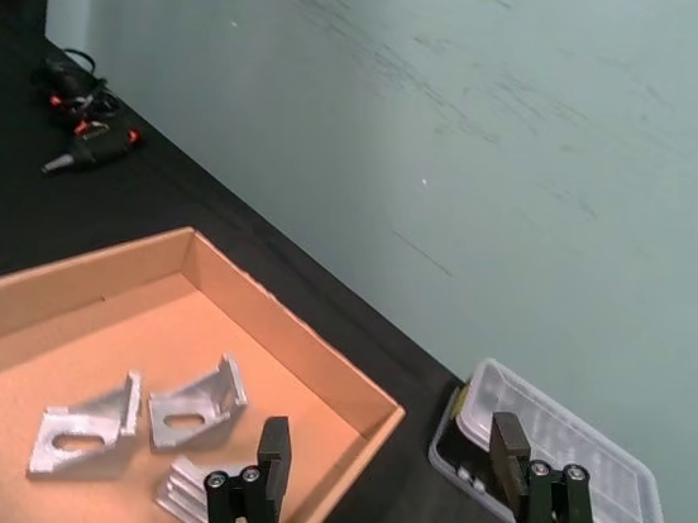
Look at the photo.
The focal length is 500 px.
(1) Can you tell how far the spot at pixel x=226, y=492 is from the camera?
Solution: Roughly 0.132 m
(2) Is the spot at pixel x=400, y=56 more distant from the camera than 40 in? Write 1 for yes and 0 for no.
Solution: 0
